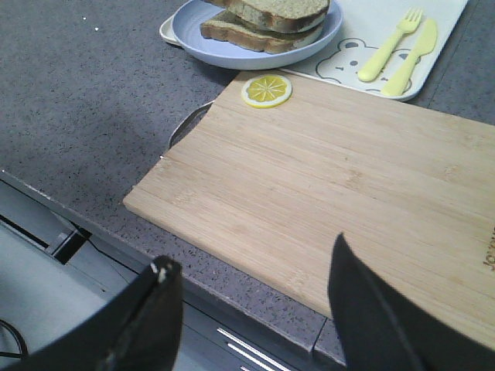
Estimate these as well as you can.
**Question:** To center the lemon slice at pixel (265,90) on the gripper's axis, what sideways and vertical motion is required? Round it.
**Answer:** 2 cm to the right / 1 cm up

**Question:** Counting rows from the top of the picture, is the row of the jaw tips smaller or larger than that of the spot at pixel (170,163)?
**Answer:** larger

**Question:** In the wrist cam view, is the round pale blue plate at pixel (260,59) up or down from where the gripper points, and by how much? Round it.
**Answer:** 4 cm up

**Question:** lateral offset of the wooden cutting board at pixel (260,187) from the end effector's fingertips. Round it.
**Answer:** 1 cm to the right

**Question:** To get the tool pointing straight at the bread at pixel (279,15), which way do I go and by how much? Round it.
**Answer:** 3 cm to the right / 9 cm up

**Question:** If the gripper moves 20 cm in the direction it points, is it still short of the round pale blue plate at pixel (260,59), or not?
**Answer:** yes

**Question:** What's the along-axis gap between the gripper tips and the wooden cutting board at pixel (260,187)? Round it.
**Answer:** 23 cm

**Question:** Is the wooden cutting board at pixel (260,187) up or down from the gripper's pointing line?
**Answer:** down

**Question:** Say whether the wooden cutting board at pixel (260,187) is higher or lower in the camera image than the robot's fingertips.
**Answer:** higher

